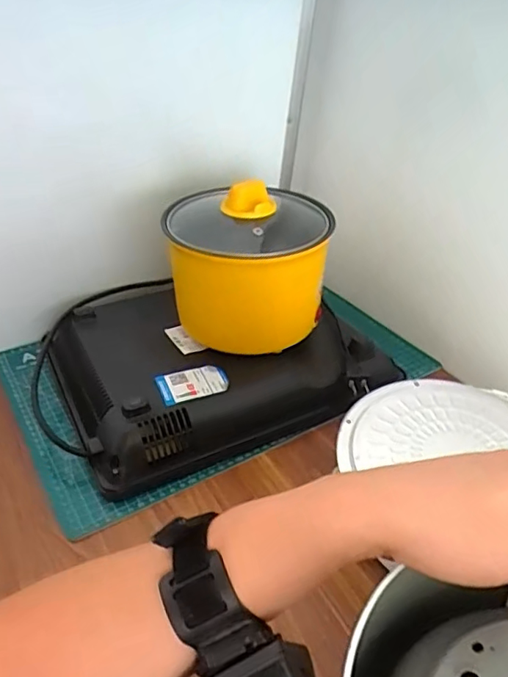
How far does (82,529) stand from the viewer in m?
0.464

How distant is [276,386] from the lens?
1.863ft

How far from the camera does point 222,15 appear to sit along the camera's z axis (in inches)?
15.23

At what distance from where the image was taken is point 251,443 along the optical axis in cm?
53.3

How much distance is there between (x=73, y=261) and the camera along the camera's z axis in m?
0.864

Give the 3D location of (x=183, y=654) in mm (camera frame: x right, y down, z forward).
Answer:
(-37, 165, 284)

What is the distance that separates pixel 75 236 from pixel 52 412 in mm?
353

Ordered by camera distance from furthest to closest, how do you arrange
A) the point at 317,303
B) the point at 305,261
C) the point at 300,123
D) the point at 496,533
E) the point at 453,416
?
the point at 300,123 → the point at 317,303 → the point at 305,261 → the point at 453,416 → the point at 496,533

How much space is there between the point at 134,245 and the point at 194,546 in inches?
24.21

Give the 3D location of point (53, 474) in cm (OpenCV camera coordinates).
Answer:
(-19.1, 12.9, 51.7)

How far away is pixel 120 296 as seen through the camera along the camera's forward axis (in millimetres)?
716

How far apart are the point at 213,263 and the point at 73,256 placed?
0.436 m

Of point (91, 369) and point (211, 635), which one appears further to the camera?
point (91, 369)

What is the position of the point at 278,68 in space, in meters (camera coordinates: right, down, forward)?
(0.027, -0.293, 0.591)

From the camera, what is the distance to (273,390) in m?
0.565

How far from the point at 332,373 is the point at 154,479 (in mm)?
213

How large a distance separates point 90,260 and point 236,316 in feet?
1.321

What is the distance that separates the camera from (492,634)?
0.879 ft

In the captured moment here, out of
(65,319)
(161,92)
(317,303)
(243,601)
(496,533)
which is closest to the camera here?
(496,533)

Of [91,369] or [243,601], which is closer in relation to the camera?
[243,601]

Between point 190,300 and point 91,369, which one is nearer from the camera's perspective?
point 190,300

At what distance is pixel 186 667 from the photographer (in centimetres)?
28.9

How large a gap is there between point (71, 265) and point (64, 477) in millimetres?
454
